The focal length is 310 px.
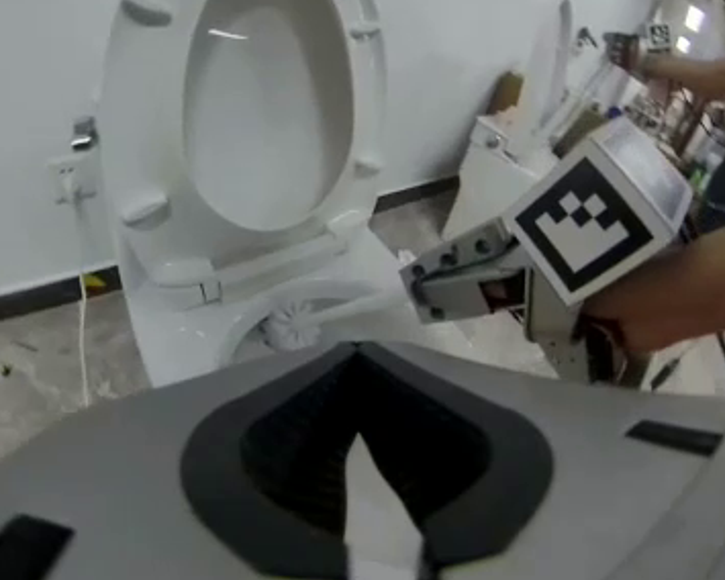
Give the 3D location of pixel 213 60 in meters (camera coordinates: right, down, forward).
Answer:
(-0.158, -0.230, 0.237)

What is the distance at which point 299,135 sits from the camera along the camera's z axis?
0.354 metres

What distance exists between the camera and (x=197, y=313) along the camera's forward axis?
1.150 ft

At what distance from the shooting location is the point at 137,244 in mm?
261

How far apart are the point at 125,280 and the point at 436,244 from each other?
103.2 centimetres

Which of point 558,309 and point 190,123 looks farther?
point 190,123

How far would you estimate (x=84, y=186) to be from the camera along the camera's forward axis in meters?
0.464

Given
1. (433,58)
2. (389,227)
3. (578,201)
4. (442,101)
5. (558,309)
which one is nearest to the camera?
(578,201)

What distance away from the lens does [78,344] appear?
59.4 cm

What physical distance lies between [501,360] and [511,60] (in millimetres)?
1188

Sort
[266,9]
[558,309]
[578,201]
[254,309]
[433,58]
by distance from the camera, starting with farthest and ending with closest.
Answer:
[433,58]
[254,309]
[266,9]
[558,309]
[578,201]

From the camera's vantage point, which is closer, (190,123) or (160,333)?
(190,123)

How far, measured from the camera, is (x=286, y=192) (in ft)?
1.224

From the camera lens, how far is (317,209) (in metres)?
0.377

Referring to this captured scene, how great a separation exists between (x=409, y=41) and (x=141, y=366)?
1080mm

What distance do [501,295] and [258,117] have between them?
318mm

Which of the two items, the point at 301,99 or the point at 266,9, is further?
the point at 301,99

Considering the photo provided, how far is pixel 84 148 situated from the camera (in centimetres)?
21.8

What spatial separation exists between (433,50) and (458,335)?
0.840m

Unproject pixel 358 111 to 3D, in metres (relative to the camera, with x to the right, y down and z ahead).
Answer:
(-0.003, -0.217, 0.334)

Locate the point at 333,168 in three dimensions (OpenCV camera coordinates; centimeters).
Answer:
(-3.6, -15.6, 37.5)

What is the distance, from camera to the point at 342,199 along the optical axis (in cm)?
41.8

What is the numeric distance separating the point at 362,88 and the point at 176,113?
0.223m
